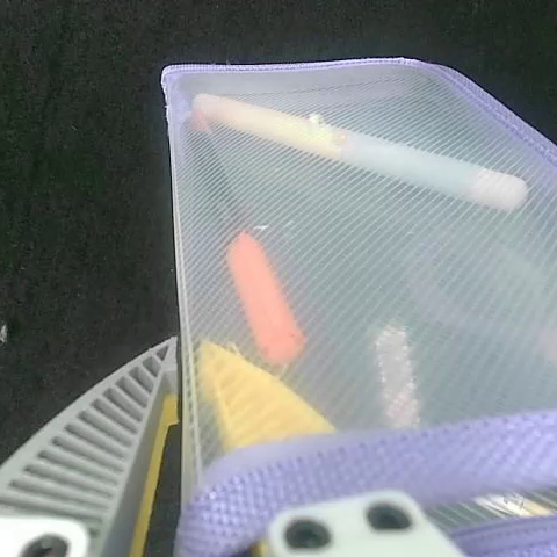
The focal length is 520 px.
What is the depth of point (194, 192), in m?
0.209
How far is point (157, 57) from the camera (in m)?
0.311
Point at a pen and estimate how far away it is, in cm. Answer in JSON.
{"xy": [359, 151], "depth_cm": 22.2}
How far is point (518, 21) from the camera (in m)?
0.320
